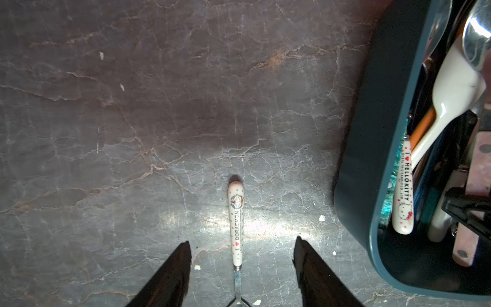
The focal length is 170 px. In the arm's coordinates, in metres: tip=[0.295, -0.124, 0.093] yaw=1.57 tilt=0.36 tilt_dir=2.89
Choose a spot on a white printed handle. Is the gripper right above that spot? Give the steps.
White printed handle: pixel (236, 188)
Going straight down, the gripper lands at: (236, 199)
Error right in the image ≈ -0.001 m
Error up in the image ≈ 0.011 m
Image right, in the arm's axes = (cos(yaw), sin(yaw)) = (cos(1.57), sin(1.57)) = (0.001, 1.000)
Image up, in the arm's axes = (-sin(yaw), cos(yaw)) = (-1.000, 0.001)
Move = error right * image right + error up * image up = -0.001 * (0.001, 1.000) + 0.011 * (-1.000, 0.001) = (-0.011, -0.001) m
New position = tip + move = (0.295, -0.124) + (-0.011, -0.001) = (0.284, -0.125) m
Distance to move = sqrt((-0.011)^2 + (-0.001)^2) = 0.011 m
Lined up (within 0.02 m)? 0.011 < 0.02, so yes
